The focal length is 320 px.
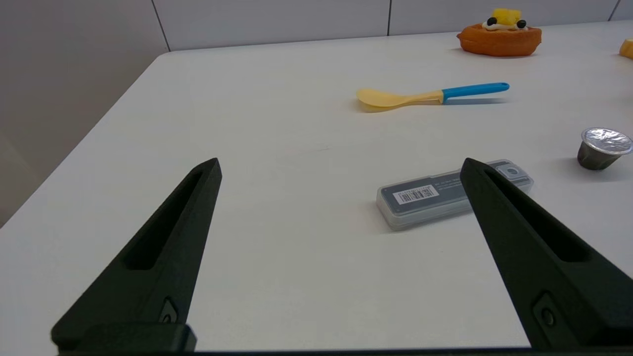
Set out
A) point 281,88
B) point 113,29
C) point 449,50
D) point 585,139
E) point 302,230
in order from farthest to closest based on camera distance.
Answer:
point 113,29 > point 449,50 > point 281,88 > point 585,139 > point 302,230

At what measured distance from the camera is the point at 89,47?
572 mm

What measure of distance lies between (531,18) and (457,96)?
1.170 ft

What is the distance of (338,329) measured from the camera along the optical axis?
18.8 centimetres

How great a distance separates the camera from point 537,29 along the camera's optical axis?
0.461 m

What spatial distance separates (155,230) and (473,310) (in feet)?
0.609

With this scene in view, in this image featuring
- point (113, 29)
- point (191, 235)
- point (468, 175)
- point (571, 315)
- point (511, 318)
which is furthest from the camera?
point (113, 29)

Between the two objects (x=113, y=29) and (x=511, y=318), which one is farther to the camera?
(x=113, y=29)

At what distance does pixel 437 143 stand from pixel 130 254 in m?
0.303

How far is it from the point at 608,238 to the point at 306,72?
396 mm

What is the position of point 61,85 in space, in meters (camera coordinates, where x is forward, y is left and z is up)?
(0.615, 0.506, 0.189)

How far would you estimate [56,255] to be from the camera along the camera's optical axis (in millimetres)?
243

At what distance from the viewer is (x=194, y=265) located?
9.1 cm

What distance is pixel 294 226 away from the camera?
0.823 ft

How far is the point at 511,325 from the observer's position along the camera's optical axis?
18.5 centimetres

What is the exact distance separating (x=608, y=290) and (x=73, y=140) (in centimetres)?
87.9

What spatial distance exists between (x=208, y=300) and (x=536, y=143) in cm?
32.9

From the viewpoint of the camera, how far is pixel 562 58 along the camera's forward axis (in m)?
0.470

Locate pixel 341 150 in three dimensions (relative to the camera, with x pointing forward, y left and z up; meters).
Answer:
(0.324, -0.021, 0.033)

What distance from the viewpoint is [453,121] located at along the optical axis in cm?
35.4

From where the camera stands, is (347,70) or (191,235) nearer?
(191,235)

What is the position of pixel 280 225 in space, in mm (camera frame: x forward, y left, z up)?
(253, 33, -34)

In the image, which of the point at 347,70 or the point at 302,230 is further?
the point at 347,70
